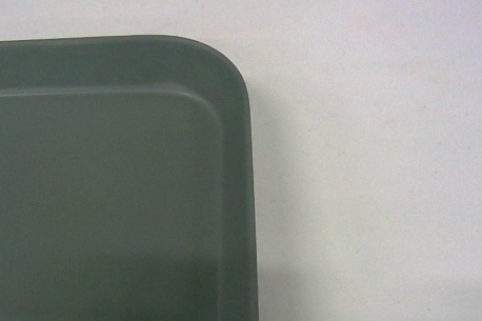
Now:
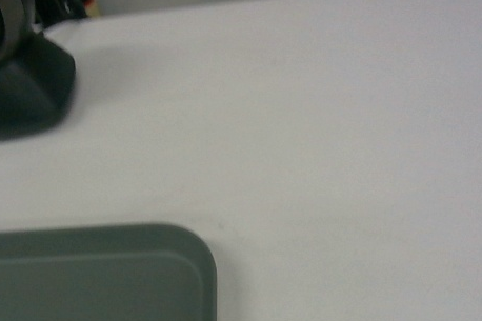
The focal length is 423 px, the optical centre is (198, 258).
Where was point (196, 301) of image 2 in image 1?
[221, 167]
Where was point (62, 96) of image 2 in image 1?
out of view
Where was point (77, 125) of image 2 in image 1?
out of view
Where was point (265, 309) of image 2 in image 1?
[324, 183]
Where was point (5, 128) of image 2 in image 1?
out of view
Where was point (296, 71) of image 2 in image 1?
out of view
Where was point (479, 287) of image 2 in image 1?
out of view
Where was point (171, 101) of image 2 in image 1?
out of view
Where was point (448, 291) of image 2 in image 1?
out of view
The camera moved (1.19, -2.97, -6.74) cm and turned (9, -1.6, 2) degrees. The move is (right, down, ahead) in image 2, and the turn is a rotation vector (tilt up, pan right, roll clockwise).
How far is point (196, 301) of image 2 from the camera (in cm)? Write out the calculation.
Match in image 1: (221, 167)
Lens distortion: small
With the camera's turn undone = (221, 167) rotated by (-9, 1.6, -2) degrees = (230, 234)
Disparity in y = 234 - 301 = -67 px
Pixels from centre = 234 - 258 = -24 px
Depth = (focal length × move down - pixels from centre × move ahead) / disparity = (423 × (-2.97) - (-24) × (-6.74)) / (-67) = (-1256.31 - 161.76) / (-67) = -1418.07 / (-67) = 21.2 cm
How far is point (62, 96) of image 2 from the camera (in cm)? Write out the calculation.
Match in image 1: out of view, so can't triangulate
Depth ≈ 30.4 cm
